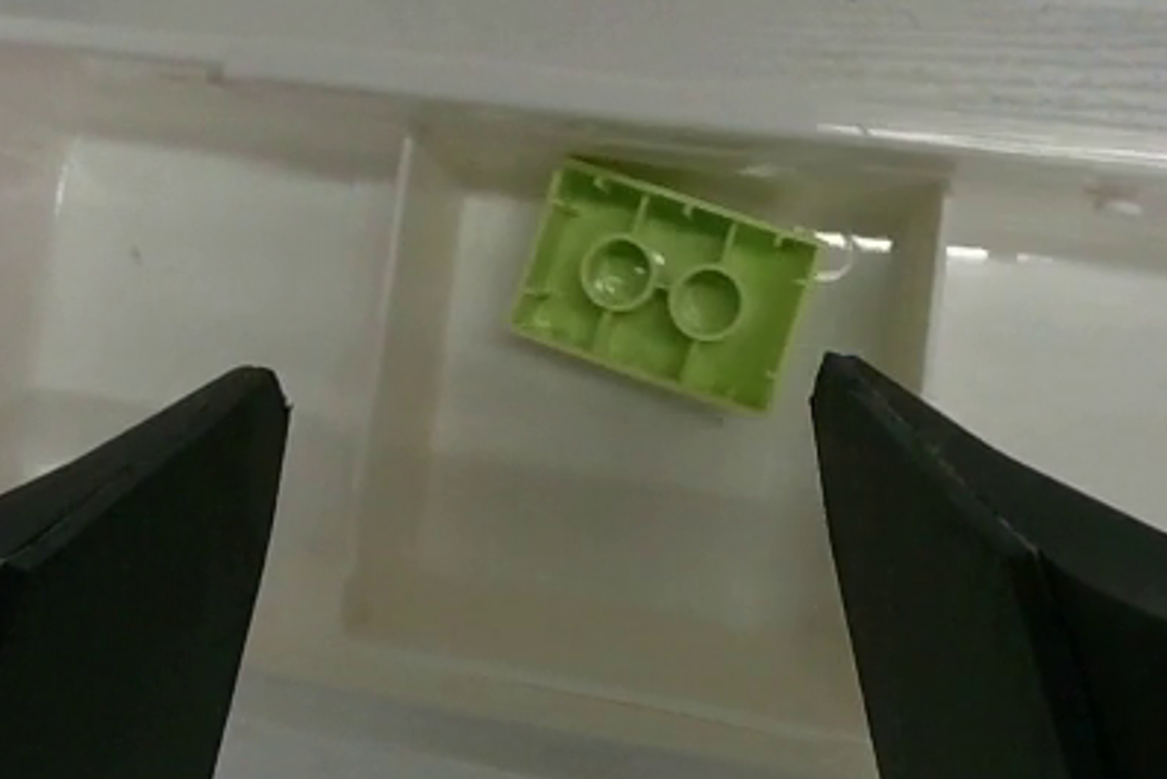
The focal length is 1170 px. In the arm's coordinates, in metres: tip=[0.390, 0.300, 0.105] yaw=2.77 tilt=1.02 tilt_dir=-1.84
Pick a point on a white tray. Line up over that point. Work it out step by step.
White tray: pixel (380, 83)
Where the gripper would land: (626, 389)
Gap right in the image ~ -0.027 m
Gap up in the image ~ 0.044 m
Image right, in the arm's axes = (cos(yaw), sin(yaw)) = (cos(2.77), sin(2.77)) = (-0.932, 0.363)
Image up, in the arm's axes = (-sin(yaw), cos(yaw)) = (-0.363, -0.932)
Move = gap right * image right + gap up * image up = -0.027 * (-0.932, 0.363) + 0.044 * (-0.363, -0.932) = (0.009, -0.051) m
Goal = tip + move = (0.390, 0.300) + (0.009, -0.051) = (0.399, 0.249) m
Distance to move = sqrt(0.009**2 + (-0.051)**2) = 0.052 m
Lined up before the move (within 0.02 m)? 0.052 >= 0.02, so no
